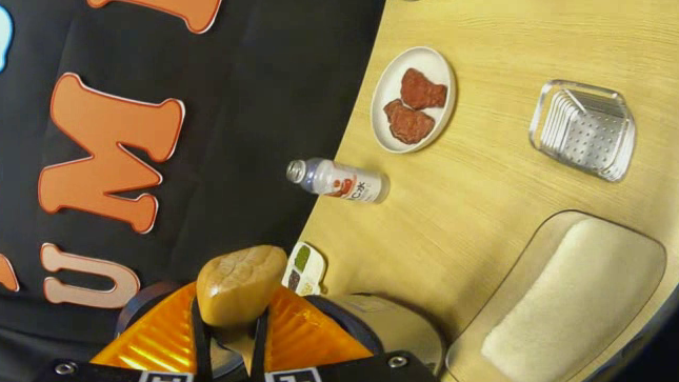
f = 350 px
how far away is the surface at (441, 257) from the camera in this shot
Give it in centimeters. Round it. 49 cm
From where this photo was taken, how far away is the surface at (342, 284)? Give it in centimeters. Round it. 69 cm
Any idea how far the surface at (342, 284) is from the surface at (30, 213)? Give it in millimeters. 781 mm
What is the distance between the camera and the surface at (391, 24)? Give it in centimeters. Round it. 68 cm
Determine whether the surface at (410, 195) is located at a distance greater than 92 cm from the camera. no
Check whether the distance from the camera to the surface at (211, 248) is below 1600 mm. yes
